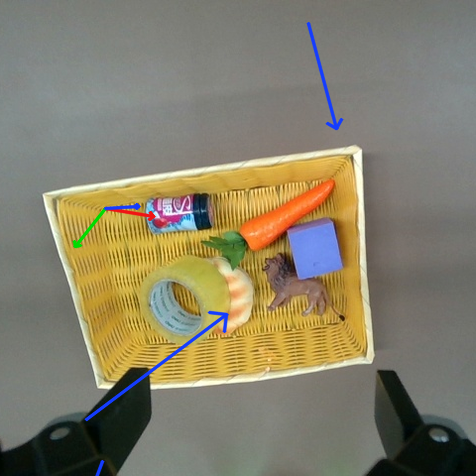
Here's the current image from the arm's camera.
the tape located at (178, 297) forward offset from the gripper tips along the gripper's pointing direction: 39cm
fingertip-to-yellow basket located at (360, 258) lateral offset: Right 10cm
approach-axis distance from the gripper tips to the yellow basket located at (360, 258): 33cm
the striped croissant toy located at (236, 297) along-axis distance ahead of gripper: 36cm
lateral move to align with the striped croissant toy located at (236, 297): Left 6cm
